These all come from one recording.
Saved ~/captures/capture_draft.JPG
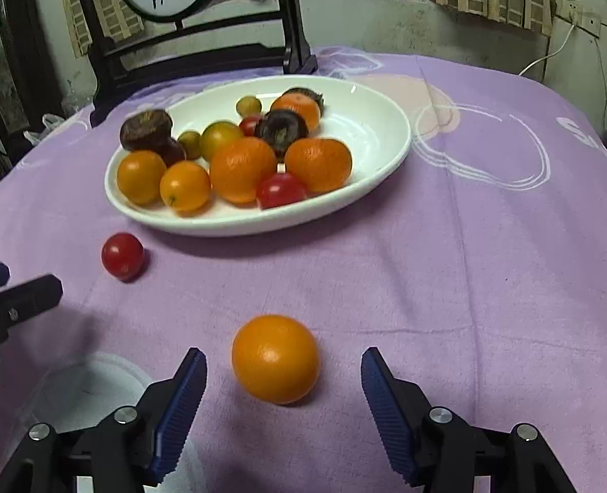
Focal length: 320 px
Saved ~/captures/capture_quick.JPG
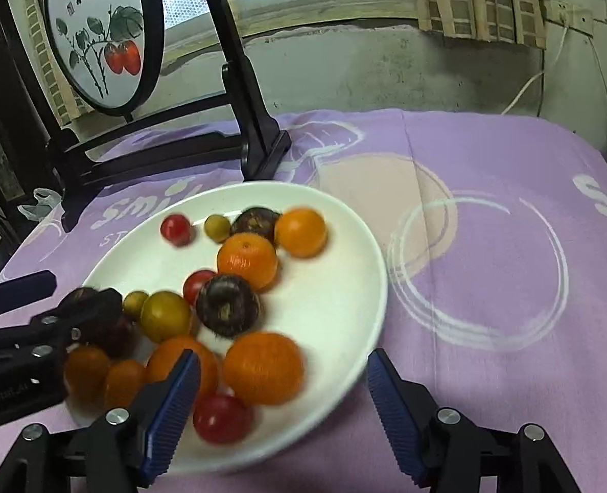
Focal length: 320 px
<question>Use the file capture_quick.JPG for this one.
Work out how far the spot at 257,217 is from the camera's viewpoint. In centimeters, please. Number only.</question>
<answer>25.2</answer>
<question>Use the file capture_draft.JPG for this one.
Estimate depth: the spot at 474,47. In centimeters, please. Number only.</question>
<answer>73.0</answer>
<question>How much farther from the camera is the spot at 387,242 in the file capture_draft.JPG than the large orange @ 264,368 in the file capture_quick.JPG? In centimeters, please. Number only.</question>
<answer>4.2</answer>
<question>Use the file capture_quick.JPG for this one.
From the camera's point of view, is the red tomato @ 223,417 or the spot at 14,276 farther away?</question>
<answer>spot at 14,276</answer>
